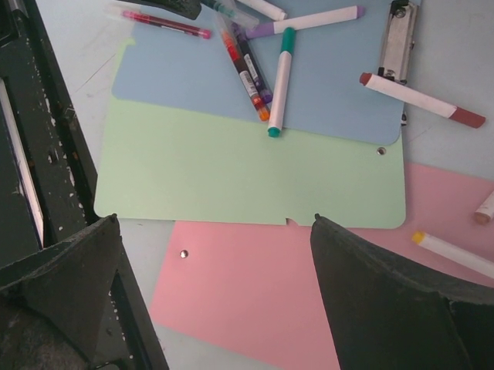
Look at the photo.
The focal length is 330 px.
Question: Turning the camera which way, right or left, would succeed in moving the metal clip toward the centre of the frame?
Answer: right

Question: If this image were displayed normally, would the metal clip show up on the right or left half?
Answer: right

